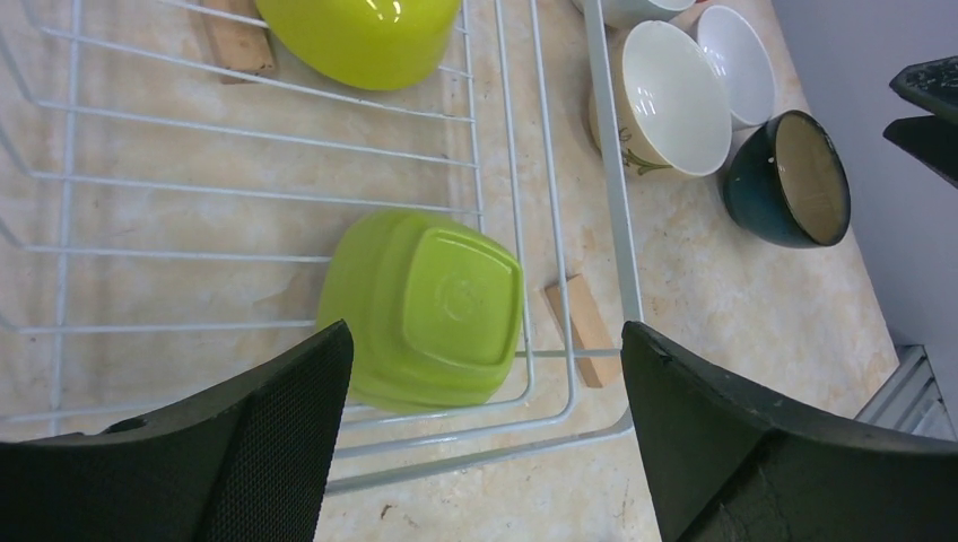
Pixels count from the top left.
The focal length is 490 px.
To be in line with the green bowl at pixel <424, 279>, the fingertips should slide 3 cm to the left.
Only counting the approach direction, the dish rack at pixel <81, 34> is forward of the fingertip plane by 15 cm.
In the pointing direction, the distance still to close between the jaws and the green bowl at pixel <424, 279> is 5 cm.
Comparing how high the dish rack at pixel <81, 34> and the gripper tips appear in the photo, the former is higher.
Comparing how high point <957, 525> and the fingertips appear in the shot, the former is lower.
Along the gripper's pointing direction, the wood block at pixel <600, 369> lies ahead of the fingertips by 8 cm.
